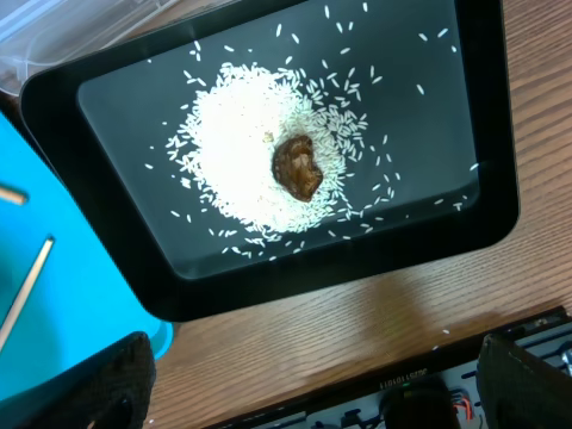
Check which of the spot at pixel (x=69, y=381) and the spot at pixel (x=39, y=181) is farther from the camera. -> the spot at pixel (x=39, y=181)
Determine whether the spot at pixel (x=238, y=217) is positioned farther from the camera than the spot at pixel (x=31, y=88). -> yes
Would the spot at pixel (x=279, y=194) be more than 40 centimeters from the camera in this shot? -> no
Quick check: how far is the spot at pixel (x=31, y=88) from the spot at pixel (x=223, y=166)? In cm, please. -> 12.1 centimeters
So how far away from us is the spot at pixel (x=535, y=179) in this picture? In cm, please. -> 27.3 centimeters
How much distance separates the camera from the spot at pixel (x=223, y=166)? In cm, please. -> 28.2 centimeters
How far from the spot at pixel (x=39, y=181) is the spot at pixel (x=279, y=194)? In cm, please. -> 17.9 centimeters
